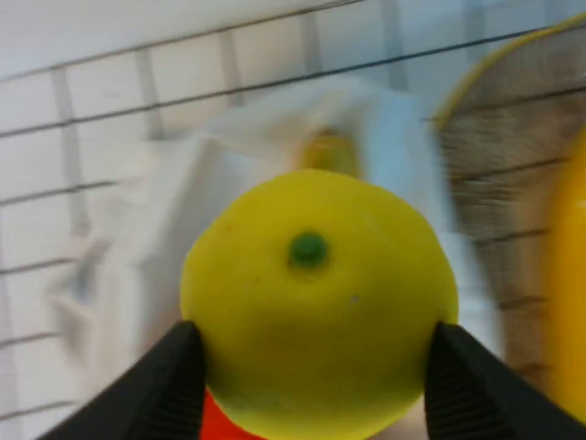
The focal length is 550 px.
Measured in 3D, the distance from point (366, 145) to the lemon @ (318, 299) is 149 mm.
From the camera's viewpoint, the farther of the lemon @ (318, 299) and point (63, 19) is point (63, 19).
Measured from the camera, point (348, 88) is 240 mm away.
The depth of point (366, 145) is 239 mm.
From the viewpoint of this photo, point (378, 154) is 238 mm away.
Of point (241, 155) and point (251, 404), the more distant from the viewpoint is point (241, 155).
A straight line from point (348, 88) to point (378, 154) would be 31 mm long.
